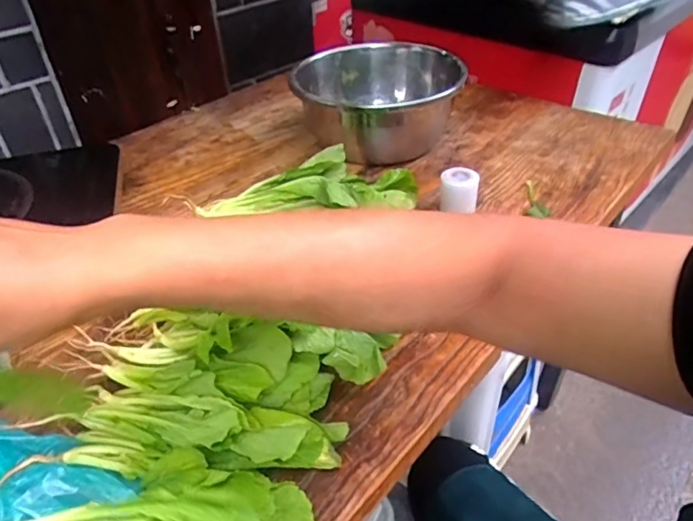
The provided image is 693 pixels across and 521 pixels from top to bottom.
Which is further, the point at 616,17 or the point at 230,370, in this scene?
the point at 616,17

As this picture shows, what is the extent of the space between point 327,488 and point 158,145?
674mm

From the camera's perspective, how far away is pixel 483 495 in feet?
2.02

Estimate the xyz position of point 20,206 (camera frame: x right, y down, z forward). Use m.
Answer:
(-0.394, -0.066, 0.618)

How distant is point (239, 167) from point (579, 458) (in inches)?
38.18

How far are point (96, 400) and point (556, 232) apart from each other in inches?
15.91

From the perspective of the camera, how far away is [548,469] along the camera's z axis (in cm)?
115.8

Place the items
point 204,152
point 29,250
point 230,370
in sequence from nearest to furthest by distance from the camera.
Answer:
point 29,250, point 230,370, point 204,152

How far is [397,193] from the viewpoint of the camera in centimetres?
57.2

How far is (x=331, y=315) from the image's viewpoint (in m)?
0.29

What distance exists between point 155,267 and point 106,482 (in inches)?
9.23

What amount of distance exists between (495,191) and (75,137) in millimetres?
743

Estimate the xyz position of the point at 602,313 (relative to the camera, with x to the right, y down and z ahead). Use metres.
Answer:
(0.129, 0.027, 0.258)

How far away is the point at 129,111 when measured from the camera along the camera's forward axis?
917 mm

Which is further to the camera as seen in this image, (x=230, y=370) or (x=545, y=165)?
(x=545, y=165)

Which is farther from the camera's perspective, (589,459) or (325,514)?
(589,459)

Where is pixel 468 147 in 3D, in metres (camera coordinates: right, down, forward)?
(0.203, -0.188, 0.854)

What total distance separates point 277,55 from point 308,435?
1.05 m

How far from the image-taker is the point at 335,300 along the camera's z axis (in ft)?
0.92

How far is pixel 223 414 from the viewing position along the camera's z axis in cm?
38.9

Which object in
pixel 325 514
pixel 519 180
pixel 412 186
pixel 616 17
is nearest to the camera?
pixel 325 514

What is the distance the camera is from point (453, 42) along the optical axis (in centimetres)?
125.3

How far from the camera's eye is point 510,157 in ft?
2.71
